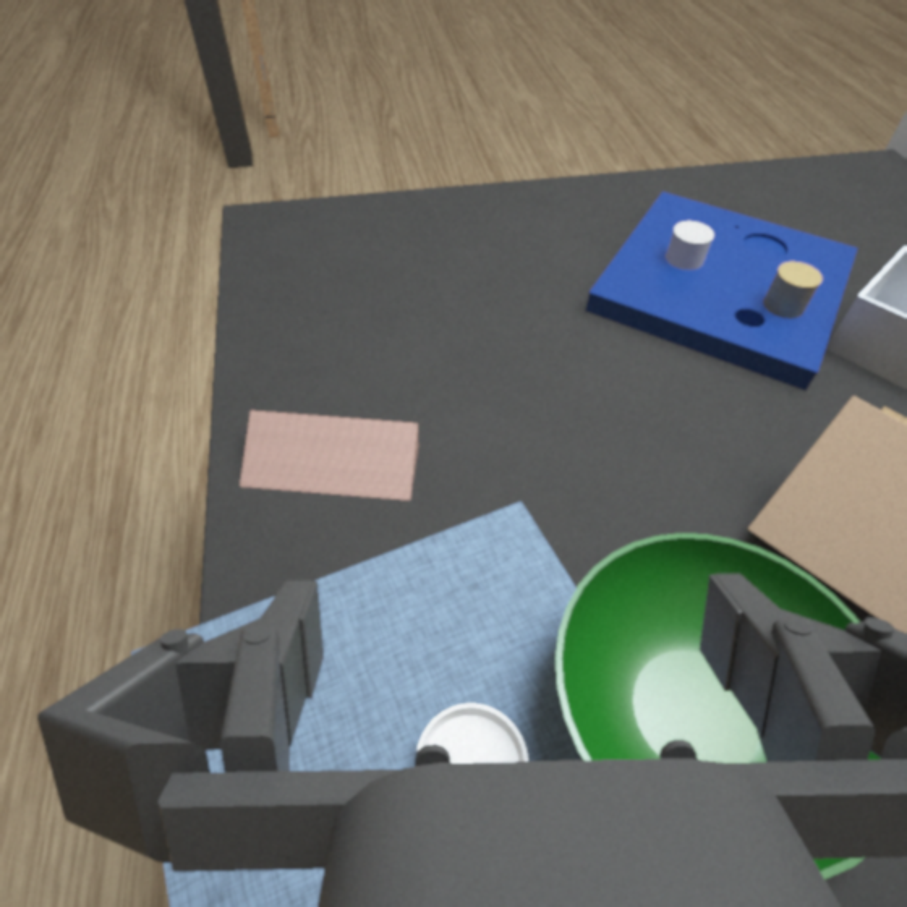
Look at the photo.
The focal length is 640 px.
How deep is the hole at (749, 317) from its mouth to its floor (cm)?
about 1.7 cm
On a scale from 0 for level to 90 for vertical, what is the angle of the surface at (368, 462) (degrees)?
about 29°
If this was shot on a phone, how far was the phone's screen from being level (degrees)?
about 39°
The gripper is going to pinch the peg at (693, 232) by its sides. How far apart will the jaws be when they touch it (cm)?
about 3.7 cm
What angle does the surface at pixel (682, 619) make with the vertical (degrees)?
about 56°
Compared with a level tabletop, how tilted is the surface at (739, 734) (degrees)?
about 0°
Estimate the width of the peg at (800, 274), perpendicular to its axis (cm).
about 3.6 cm
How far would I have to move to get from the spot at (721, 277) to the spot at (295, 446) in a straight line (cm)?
about 43.1 cm
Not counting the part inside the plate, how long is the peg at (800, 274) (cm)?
about 3.5 cm
